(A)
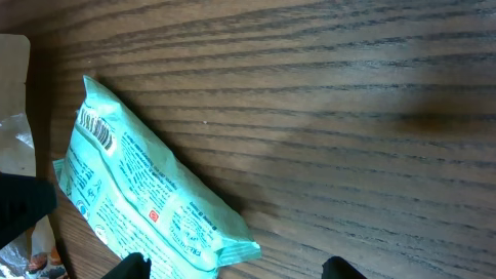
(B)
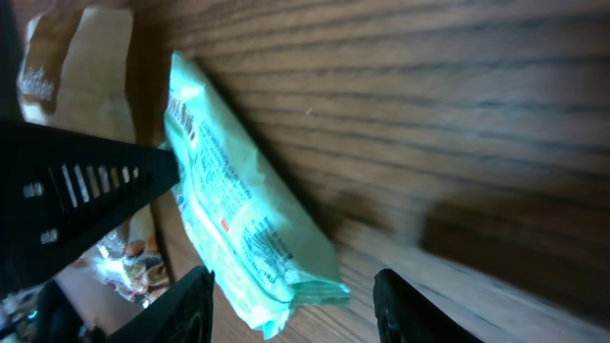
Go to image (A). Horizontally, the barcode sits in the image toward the left.
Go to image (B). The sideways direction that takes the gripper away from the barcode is right.
